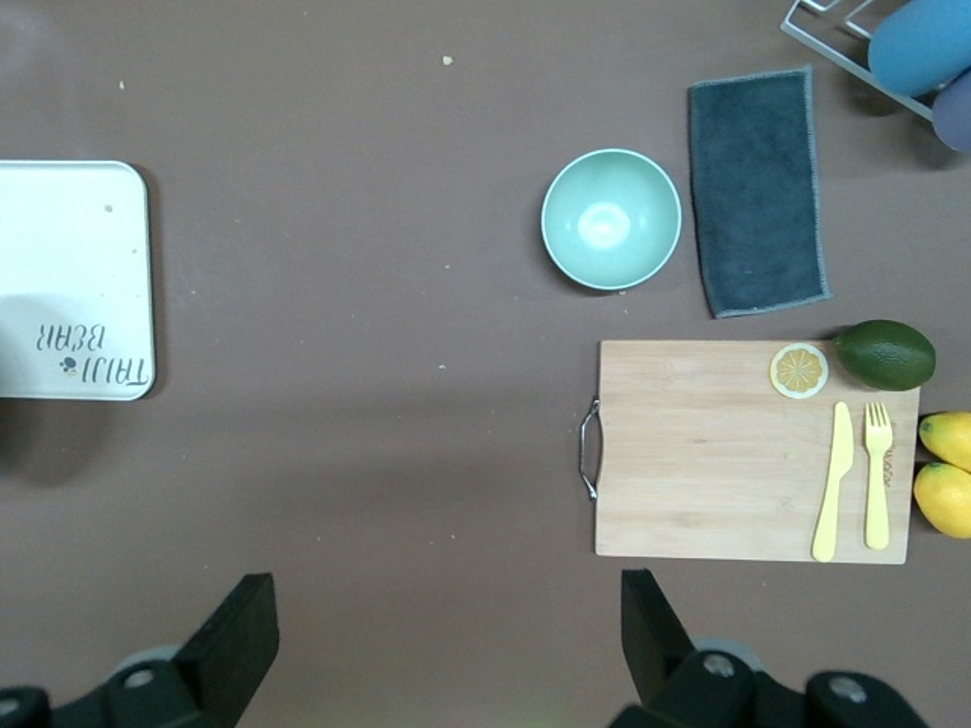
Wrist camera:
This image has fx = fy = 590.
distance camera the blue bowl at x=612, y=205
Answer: Its depth is about 59.8 centimeters.
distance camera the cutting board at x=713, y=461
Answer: Its depth is about 62.5 centimeters.
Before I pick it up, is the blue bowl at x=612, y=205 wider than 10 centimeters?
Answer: yes
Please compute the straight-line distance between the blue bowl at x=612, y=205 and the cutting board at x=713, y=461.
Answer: Straight line: 29.1 centimeters.
